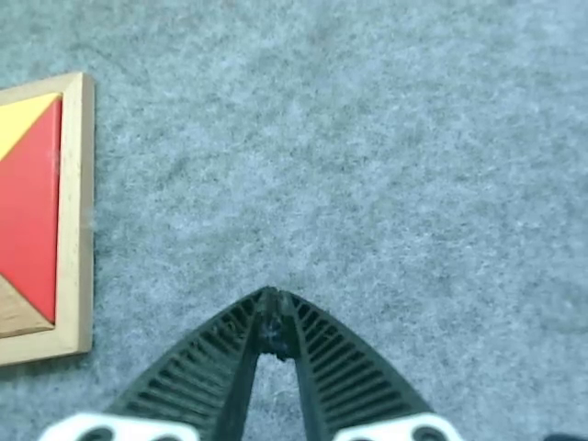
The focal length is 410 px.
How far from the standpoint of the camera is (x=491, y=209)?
145mm

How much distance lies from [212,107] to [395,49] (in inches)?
3.11

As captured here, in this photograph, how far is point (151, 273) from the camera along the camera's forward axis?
6.25 inches

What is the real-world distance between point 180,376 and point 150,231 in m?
0.087

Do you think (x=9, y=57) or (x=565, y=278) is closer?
(x=565, y=278)

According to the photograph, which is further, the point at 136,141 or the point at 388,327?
the point at 136,141

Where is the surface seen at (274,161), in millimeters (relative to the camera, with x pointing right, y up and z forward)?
(-12, 24, 163)

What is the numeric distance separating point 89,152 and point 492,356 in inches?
6.76

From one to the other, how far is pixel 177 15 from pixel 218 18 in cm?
2.1

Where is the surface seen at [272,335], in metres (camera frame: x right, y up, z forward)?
(-0.008, -0.031, 0.111)

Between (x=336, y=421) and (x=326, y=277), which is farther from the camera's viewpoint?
(x=326, y=277)

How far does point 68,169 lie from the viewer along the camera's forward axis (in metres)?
0.168

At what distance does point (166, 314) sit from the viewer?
15.3 centimetres

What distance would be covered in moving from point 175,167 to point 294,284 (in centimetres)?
7.0

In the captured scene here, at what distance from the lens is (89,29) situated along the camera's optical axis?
0.199 metres

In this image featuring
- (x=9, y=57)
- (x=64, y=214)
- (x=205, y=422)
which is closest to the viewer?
(x=205, y=422)

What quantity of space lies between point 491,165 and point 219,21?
0.132 meters

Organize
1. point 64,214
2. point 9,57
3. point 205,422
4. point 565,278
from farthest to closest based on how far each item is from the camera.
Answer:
1. point 9,57
2. point 64,214
3. point 565,278
4. point 205,422

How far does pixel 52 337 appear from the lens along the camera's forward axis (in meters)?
0.149

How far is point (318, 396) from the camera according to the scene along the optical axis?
86 mm

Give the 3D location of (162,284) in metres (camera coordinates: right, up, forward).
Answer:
(-0.054, -0.024, 0.157)

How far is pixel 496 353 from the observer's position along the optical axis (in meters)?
0.133

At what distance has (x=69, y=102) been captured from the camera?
0.178m
